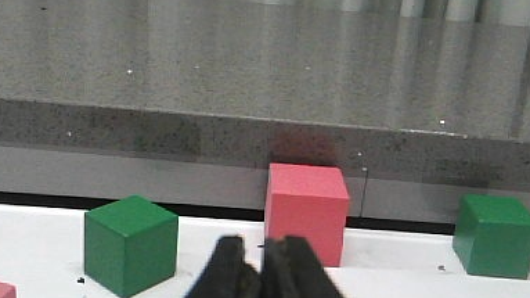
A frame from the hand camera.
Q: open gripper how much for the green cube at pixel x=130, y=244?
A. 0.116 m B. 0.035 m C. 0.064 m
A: C
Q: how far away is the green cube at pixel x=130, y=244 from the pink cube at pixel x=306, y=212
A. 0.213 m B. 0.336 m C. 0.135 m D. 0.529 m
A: C
